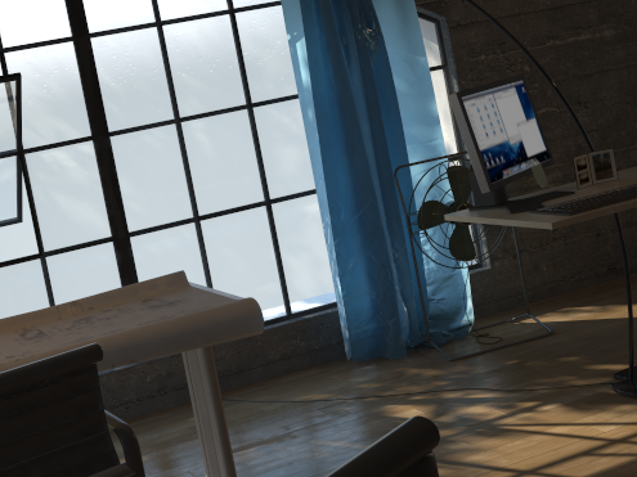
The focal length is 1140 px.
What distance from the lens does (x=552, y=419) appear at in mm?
3874

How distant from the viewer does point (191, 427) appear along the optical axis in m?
4.42

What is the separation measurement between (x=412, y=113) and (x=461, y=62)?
1.44 ft

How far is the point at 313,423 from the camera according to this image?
4.23 metres

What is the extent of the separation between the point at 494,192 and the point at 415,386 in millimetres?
1116

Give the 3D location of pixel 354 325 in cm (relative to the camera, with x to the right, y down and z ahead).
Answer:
(15, 37, 490)

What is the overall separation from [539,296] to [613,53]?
1226mm

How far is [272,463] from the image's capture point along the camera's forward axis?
12.7ft

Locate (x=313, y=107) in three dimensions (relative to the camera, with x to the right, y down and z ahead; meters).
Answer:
(-0.02, -0.56, 4.83)

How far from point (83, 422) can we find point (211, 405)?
98 cm

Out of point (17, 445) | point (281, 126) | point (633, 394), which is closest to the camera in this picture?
point (17, 445)

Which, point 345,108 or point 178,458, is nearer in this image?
point 178,458

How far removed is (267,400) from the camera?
462 cm

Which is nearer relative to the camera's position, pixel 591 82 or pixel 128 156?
pixel 591 82

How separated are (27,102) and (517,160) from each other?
1460 centimetres

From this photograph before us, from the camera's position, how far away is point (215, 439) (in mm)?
3116

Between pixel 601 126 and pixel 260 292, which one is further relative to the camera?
pixel 260 292

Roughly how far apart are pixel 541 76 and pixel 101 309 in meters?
3.01

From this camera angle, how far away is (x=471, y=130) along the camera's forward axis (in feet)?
11.2

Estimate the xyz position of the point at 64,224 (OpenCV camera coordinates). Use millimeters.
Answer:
(-3693, -197, 16320)

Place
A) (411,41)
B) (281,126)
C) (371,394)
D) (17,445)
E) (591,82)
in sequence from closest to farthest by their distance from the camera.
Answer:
(17,445)
(371,394)
(411,41)
(591,82)
(281,126)

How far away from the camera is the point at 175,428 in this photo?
175 inches

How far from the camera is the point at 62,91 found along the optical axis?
17066 mm
